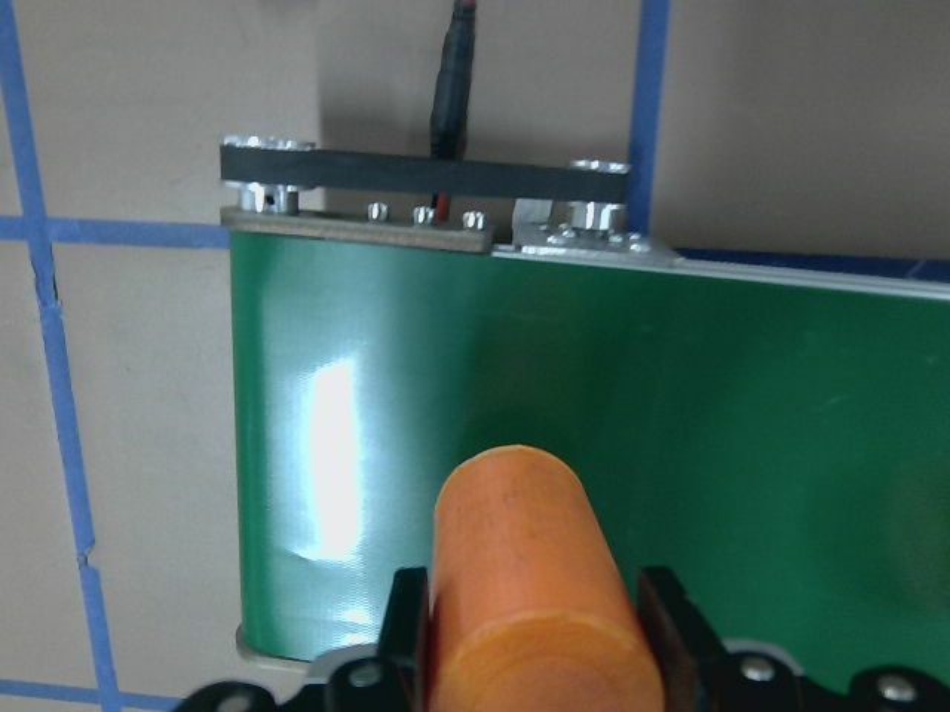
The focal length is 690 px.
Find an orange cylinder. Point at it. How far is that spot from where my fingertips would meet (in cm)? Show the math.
Where the fingertips would meet: pixel (532, 605), depth ≈ 16.0 cm
Orange cylinder: pixel (536, 626), depth ≈ 12.9 cm
Forward = object depth - fingertip depth = 12.9 - 16.0 = -3.1 cm
Right of the fingertips ≈ -0.2 cm
Down from the fingertips ≈ -0.7 cm
Straight-line distance = sqrt(forward^2 + right^2 + down^2) = sqrt((-3.1)^2 + (-0.2)^2 + (-0.7)^2) = 3.2 cm
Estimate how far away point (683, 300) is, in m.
0.183
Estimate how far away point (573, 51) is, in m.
0.233
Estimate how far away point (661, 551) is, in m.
0.203
